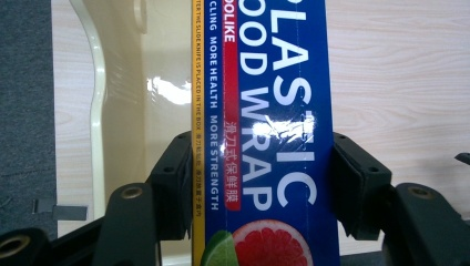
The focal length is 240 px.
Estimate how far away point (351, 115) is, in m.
0.425
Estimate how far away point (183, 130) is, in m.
0.370
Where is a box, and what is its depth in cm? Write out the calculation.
Pixel: (265, 221)
Endpoints: (193, 133), (332, 131)
Span in pixels = sqrt((332 - 193)^2 + (133 - 131)^2) = 139 px
True span: about 5.2 cm
Depth = focal length * true span / span in pixels = 240 * 5.2 / 139 = 9.0 cm
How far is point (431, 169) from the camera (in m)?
0.460
